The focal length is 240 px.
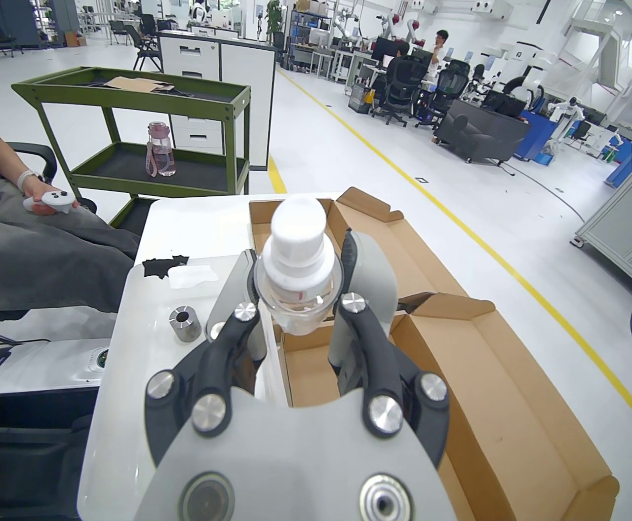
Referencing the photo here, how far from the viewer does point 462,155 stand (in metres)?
3.286

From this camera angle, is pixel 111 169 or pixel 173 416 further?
pixel 111 169

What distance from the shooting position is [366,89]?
394.5 centimetres

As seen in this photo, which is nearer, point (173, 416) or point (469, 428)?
point (173, 416)

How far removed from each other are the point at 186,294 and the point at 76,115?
331.8 centimetres

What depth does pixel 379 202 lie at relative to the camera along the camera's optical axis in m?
0.655

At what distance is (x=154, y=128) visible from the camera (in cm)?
92.3

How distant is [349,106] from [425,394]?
16.792 feet

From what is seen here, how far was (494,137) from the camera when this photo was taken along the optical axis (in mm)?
2901

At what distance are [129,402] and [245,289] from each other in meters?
0.359

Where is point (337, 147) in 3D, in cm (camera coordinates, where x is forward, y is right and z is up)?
(268.5, 33.6, 117.6)

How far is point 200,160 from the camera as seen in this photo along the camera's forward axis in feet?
3.777

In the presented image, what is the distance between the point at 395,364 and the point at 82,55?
21.736 ft

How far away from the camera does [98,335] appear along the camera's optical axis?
0.865 meters

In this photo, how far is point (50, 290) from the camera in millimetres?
499

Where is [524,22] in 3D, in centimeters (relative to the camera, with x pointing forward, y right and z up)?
(345.1, 371.5, 388.9)

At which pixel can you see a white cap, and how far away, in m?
(297, 256), 0.082 m

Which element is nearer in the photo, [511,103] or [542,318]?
[542,318]
